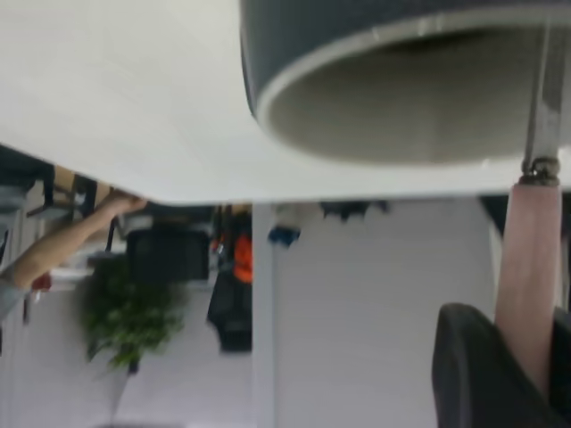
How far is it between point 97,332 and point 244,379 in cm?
107.6

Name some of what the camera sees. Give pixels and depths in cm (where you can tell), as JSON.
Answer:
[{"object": "cup", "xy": [357, 53]}, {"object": "pink handle", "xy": [526, 259], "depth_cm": 11.5}, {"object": "plant", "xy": [135, 312], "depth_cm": 377.7}]

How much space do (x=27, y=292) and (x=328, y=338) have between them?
2.633ft

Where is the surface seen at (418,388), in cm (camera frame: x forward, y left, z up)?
(137.0, -31.7, -42.0)

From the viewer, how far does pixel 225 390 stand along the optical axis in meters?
3.688

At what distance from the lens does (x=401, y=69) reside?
0.453ft

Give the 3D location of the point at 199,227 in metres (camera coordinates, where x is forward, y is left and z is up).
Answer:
(2.908, 0.491, -0.041)

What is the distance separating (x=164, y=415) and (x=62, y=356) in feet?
2.610

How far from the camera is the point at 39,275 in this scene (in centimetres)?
143.1

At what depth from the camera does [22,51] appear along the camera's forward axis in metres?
0.283

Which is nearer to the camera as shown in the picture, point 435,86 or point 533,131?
point 533,131

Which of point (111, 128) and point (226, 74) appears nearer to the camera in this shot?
point (226, 74)

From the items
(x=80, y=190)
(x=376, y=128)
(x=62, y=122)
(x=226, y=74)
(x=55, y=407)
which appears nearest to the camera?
(x=376, y=128)

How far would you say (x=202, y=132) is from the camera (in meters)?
0.411

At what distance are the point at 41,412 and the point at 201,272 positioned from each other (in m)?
1.635

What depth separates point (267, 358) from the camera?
4.898ft

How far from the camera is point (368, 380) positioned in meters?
1.407

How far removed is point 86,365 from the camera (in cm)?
380.2
